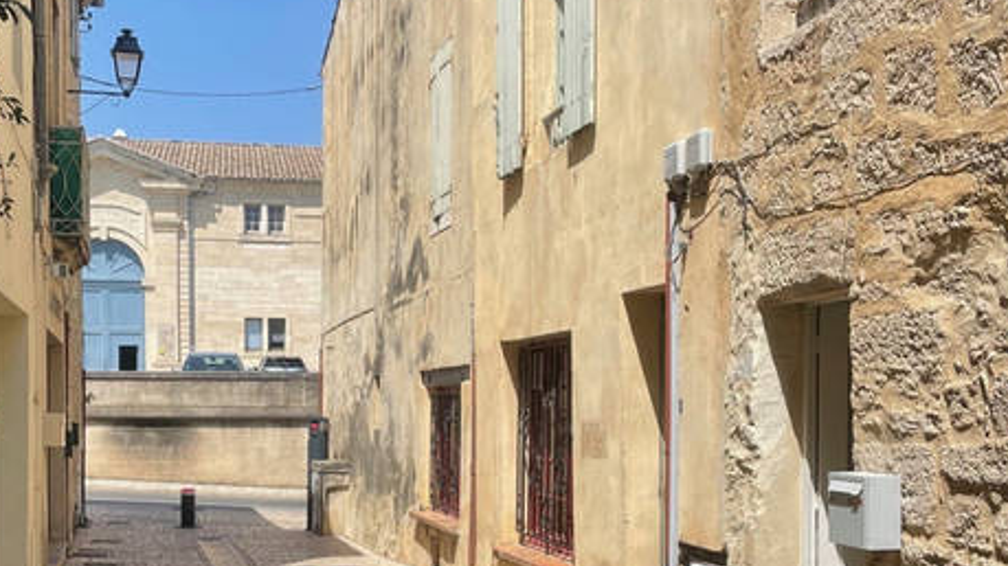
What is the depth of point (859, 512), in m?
5.219
